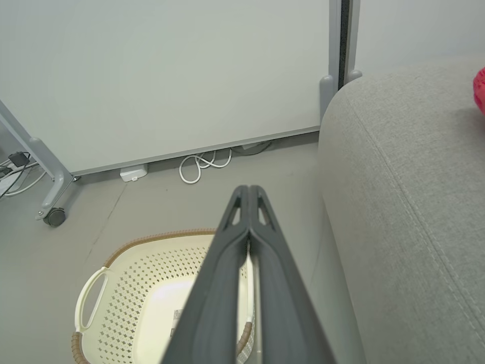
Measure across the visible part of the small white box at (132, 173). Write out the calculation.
Physical size ≈ 9.8 cm
Edge pixels: (120, 176), (146, 170)
Size in the image = √((146 - 120)² + (176 - 170)²) = 27 px
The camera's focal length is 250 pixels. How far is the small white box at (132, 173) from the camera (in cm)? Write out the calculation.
Depth = focal length × physical size / size in the image = 250 × 9.8 / 27 = 90.7 cm
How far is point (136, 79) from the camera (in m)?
0.685
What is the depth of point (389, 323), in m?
0.232
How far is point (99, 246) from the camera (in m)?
0.719
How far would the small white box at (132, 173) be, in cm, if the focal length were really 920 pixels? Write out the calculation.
Depth = focal length × physical size / size in the image = 920 × 9.8 / 27 = 333.9 cm
